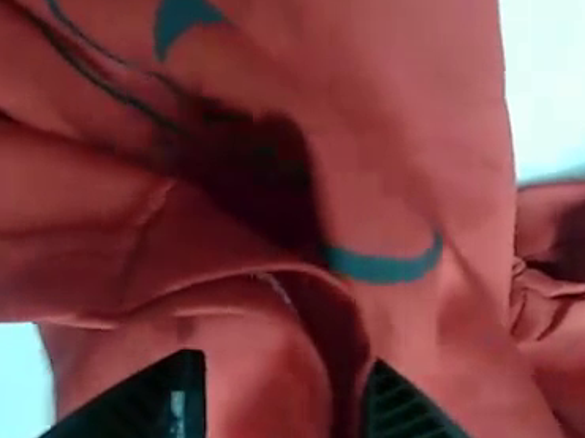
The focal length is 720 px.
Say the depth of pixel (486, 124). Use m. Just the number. 0.168
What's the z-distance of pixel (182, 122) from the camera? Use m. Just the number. 0.162
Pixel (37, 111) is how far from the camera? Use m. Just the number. 0.160
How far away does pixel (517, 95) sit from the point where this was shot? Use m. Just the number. 0.170
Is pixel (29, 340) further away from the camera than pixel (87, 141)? yes
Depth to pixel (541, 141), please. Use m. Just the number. 0.174
